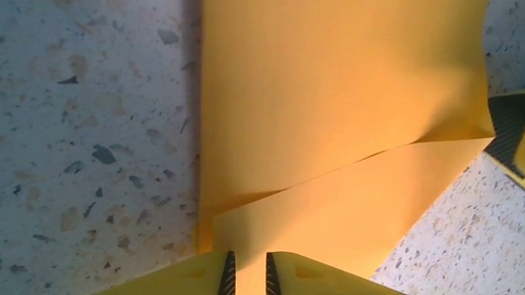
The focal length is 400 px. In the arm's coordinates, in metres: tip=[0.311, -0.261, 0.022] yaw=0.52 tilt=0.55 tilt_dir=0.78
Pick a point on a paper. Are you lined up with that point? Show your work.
Paper: pixel (348, 33)
Going straight down, the gripper lands at: (235, 253)
Error right in the image: about 0.030 m
Error up in the image: about 0.052 m
Image right, in the arm's axes = (cos(yaw), sin(yaw)) = (cos(0.52), sin(0.52)) = (0.868, 0.497)
Image up, in the arm's axes = (-sin(yaw), cos(yaw)) = (-0.497, 0.868)
Move = error right * image right + error up * image up = 0.030 * (0.868, 0.497) + 0.052 * (-0.497, 0.868) = (0.000, 0.060) m
Target = tip + move = (0.311, -0.261) + (0.000, 0.060) = (0.311, -0.201) m
Distance to move = sqrt(0.000^2 + 0.060^2) = 0.060 m
Lined up (within 0.02 m)? 0.060 >= 0.02, so no
